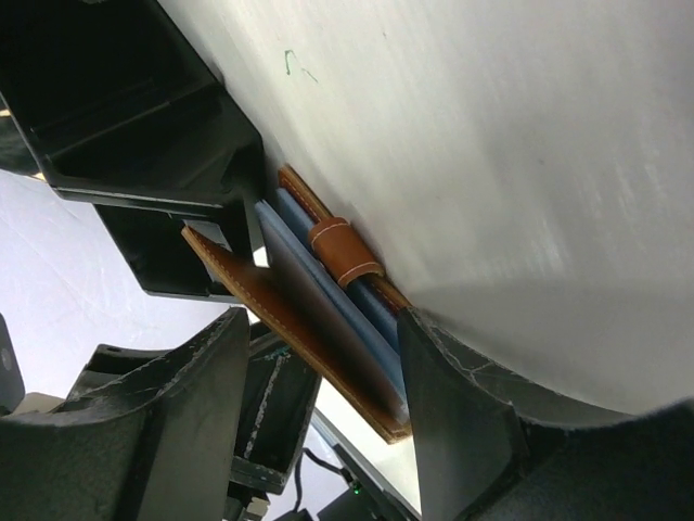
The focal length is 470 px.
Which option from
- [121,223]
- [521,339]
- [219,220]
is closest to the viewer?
[521,339]

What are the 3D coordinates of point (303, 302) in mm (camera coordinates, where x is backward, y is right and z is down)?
(-183, -17, 16)

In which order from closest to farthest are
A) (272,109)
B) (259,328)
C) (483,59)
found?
(483,59)
(272,109)
(259,328)

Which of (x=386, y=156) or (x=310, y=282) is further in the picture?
(x=310, y=282)

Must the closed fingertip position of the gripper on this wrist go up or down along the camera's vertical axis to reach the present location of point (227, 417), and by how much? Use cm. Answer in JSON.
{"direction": "down", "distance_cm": 2.2}

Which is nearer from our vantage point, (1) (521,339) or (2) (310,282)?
(1) (521,339)

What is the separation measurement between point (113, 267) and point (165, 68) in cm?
55.2

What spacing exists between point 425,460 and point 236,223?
116mm

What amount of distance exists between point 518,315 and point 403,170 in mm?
42

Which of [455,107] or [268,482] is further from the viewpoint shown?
[268,482]

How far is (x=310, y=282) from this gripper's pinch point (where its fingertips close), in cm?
2.1

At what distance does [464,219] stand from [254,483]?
0.162 meters

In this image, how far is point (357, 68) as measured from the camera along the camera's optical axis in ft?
0.346

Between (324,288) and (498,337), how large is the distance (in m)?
0.064

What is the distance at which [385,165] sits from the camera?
0.386ft

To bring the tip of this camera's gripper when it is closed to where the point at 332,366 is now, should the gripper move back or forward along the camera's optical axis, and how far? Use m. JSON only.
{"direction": "forward", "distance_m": 0.030}

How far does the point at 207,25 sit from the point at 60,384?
64.4cm

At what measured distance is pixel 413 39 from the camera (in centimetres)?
8.5

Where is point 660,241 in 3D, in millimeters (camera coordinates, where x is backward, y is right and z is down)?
(-65, 43, -3)

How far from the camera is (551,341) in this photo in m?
0.099

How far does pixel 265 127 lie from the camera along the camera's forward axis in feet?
0.592

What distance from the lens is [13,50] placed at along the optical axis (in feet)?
0.610

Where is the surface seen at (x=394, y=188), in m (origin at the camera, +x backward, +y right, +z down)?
(-0.120, 0.012, -0.018)

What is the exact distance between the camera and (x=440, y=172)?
0.328 feet

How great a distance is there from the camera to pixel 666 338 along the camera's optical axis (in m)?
0.073

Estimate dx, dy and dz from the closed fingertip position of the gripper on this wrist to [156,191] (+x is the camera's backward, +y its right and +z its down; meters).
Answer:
(-0.022, -0.063, -0.043)

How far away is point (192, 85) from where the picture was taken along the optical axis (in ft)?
0.619
